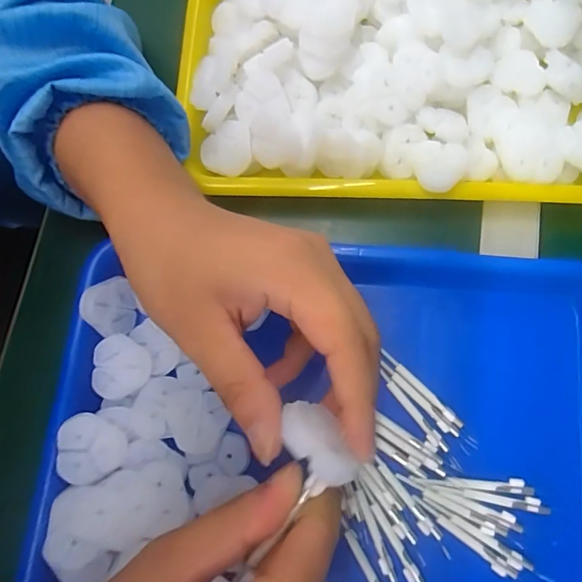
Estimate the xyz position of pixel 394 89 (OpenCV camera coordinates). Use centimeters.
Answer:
(6.9, -13.3, 28.8)

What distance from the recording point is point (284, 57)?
30.4cm

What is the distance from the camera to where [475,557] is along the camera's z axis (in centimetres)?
26.4

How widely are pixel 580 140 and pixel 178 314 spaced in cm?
26.7

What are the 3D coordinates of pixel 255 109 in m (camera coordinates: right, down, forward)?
(-0.021, -0.118, 0.296)

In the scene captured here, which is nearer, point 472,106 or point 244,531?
point 244,531

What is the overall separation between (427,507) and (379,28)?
315 mm

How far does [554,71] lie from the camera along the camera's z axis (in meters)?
0.288

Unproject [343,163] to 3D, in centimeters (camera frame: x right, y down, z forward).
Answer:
(3.6, -8.6, 30.3)

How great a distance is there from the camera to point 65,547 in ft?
0.865

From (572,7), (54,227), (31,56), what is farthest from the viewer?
(54,227)

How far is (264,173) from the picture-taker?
0.306m

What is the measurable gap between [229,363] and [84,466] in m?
0.138

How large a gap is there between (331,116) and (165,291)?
6.65 inches

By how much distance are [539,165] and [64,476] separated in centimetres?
33.5

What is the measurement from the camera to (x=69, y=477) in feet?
0.912

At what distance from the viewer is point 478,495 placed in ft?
0.879

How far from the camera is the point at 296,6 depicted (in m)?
0.304

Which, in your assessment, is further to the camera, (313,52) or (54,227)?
(54,227)

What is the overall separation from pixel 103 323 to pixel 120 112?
0.123 m

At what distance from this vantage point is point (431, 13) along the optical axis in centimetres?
28.4

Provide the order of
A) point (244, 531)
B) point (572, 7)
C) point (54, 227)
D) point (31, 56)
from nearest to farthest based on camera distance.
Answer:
point (244, 531)
point (31, 56)
point (572, 7)
point (54, 227)
